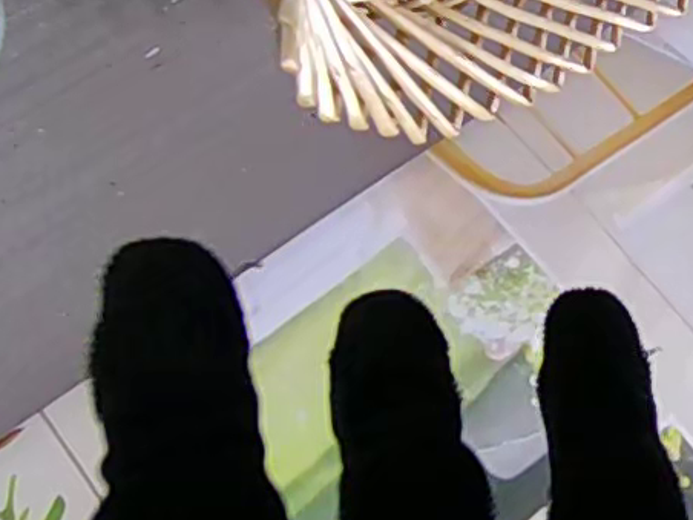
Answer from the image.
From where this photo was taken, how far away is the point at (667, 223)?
About 0.488 metres.
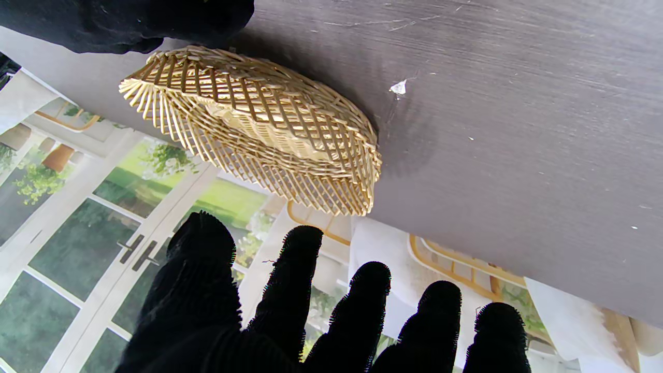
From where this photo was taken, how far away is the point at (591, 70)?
About 0.155 metres.
